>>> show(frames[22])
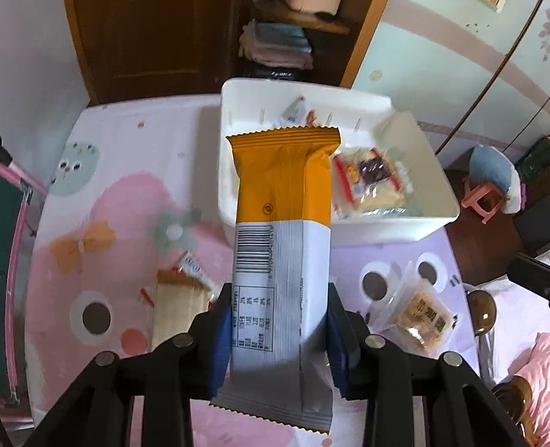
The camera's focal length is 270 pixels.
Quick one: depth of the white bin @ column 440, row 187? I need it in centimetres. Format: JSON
{"result_cm": 33.4}
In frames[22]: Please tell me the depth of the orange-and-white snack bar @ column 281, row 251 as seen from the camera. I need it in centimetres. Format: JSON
{"result_cm": 9.9}
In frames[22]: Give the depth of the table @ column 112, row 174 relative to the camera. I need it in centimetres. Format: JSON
{"result_cm": 34.7}
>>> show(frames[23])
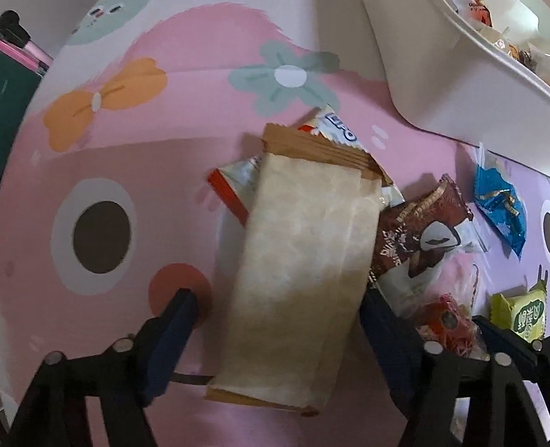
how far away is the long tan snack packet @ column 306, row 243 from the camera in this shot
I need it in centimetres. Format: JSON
{"result_cm": 10.5}
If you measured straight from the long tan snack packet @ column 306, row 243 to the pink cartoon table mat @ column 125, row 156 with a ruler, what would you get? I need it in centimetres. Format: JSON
{"result_cm": 11.5}
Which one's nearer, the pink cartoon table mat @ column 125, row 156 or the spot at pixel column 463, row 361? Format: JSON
{"result": "spot at pixel column 463, row 361"}
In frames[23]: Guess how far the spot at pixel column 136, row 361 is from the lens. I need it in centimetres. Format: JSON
{"result_cm": 6.6}
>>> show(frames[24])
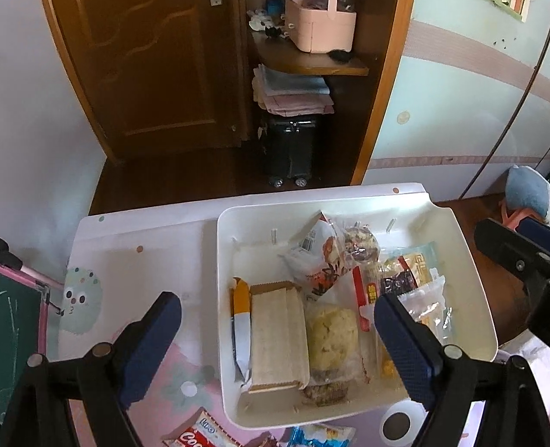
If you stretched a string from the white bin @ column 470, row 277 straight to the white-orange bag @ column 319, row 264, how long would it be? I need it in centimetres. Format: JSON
{"result_cm": 20.5}
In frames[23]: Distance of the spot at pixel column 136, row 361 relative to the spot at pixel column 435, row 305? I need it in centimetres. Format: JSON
{"result_cm": 12.7}
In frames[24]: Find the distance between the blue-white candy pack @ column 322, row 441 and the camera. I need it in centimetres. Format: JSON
{"result_cm": 21.9}
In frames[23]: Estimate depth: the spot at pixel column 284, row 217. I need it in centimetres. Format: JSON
{"result_cm": 10.6}
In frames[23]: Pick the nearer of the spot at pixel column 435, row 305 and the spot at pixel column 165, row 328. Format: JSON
{"result": "spot at pixel column 165, row 328"}
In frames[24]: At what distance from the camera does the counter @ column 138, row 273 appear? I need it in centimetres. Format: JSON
{"result_cm": 35.9}
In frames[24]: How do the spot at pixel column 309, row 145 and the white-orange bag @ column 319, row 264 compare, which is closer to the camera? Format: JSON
{"result": "white-orange bag @ column 319, row 264"}
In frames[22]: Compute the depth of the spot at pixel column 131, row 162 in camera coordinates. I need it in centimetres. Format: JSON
{"result_cm": 36.1}
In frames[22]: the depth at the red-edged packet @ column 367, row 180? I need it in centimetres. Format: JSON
{"result_cm": 36.3}
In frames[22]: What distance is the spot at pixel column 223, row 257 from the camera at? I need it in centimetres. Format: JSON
{"result_cm": 31.8}
